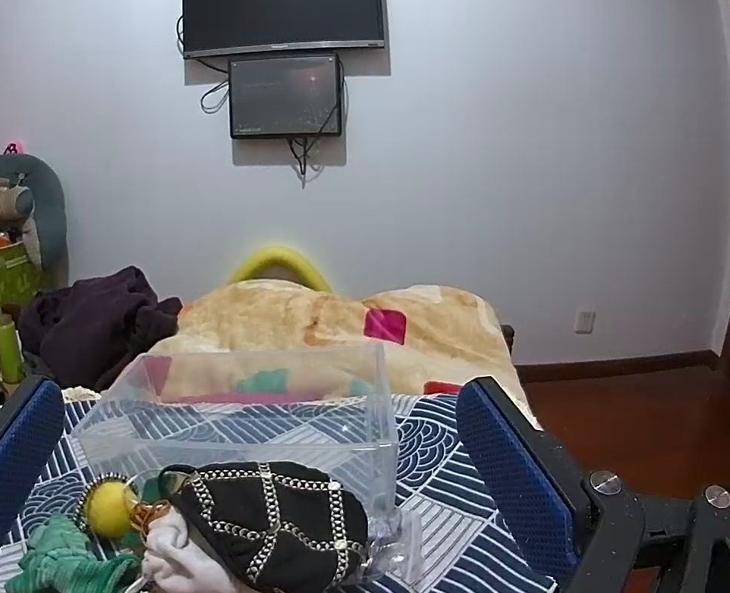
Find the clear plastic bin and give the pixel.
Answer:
(248,409)

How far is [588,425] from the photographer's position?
64.01 inches

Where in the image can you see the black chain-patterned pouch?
[271, 523]

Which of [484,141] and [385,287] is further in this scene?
[385,287]

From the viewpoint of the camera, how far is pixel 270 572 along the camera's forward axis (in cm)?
22.8

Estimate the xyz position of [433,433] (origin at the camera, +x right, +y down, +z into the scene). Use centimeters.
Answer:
(6.8, 12.7, 42.5)

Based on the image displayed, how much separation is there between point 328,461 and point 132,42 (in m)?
1.820

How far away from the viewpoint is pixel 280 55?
57.89 inches

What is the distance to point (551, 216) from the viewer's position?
173.6 centimetres

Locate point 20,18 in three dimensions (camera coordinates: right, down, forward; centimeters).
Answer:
(-147.2, -124.3, 138.8)

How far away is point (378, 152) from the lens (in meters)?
1.651

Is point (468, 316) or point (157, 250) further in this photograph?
point (157, 250)

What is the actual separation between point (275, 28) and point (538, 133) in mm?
1049

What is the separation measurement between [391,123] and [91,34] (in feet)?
4.188

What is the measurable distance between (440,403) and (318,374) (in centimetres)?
13.0

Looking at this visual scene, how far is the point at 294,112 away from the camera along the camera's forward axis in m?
1.527

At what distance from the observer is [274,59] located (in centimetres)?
146.7

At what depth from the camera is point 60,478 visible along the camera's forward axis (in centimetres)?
35.8

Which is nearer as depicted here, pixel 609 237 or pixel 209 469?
pixel 209 469
